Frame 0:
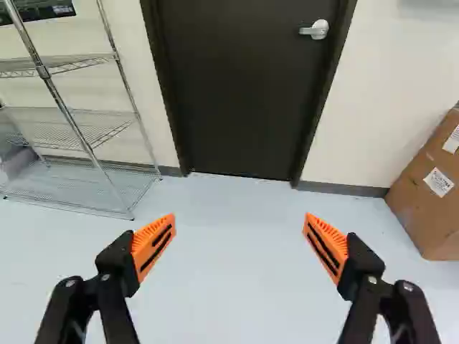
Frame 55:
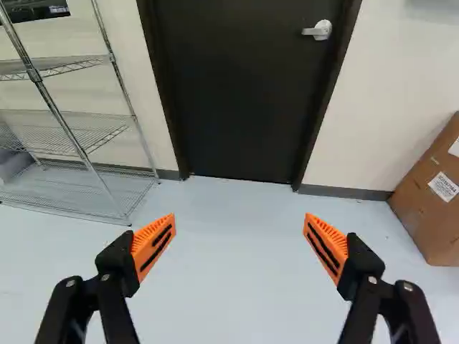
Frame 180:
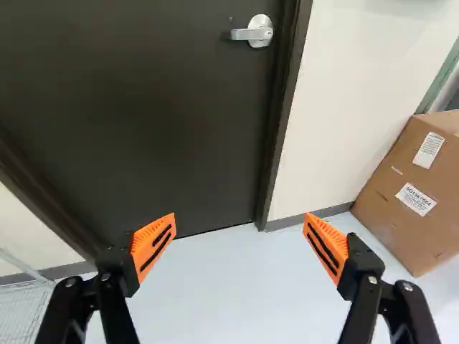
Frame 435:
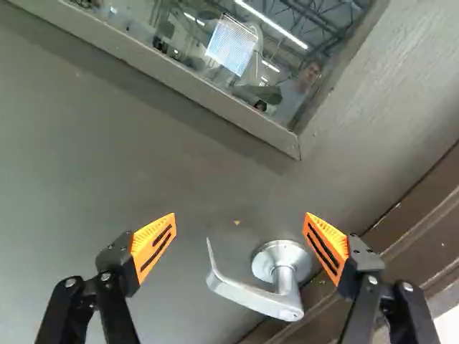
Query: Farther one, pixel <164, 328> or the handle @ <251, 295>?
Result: Pixel <164, 328>.
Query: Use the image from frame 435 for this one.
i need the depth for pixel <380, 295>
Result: About 3.8 inches.
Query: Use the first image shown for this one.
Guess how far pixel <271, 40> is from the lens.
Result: About 34.0 inches.
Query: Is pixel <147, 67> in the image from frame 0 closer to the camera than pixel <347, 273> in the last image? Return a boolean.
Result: False
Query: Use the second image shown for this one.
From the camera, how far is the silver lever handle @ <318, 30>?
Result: About 29.4 inches.
